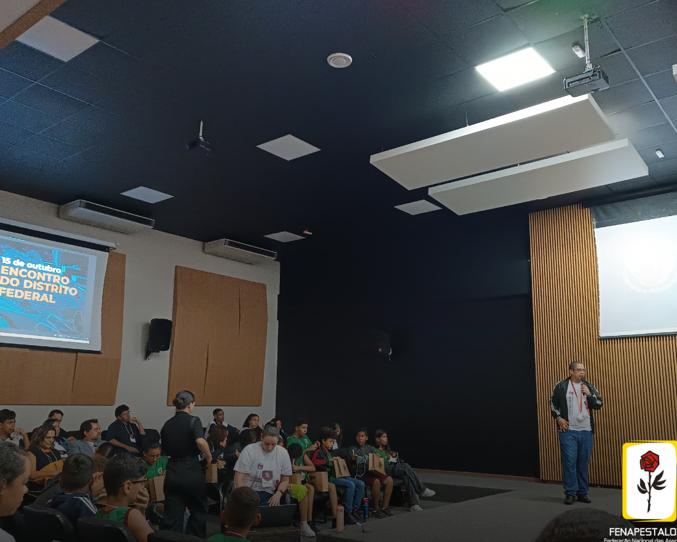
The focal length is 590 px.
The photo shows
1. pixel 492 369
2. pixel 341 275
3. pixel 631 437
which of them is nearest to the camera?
pixel 631 437

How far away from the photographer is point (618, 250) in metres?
7.35

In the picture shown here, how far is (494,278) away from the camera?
8725 mm

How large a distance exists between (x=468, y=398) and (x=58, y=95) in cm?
655

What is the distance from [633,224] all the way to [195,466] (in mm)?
5859

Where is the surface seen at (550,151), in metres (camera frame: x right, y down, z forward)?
(1.90, -1.07, 5.31)

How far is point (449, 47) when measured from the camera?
14.8ft

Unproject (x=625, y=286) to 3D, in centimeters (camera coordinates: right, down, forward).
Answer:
(353, 20, 722)

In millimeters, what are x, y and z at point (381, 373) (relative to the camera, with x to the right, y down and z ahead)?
(718, 1711, 9810)

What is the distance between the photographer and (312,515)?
5868mm

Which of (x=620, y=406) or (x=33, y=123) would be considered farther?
(x=620, y=406)

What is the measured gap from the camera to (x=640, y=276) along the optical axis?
7.12m

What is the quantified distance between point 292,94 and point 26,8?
9.94 ft

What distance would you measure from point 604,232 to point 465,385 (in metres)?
2.97

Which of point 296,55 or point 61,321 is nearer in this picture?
point 296,55

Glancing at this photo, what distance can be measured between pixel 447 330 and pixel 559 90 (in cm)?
482

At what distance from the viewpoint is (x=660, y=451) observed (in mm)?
4683

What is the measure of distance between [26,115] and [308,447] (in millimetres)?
4579

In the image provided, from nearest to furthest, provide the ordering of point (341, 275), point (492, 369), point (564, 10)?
point (564, 10), point (492, 369), point (341, 275)

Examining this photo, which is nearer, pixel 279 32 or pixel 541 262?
pixel 279 32

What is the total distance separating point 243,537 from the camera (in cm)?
266

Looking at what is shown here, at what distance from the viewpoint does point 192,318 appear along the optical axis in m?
9.41

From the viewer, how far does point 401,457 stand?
9194mm
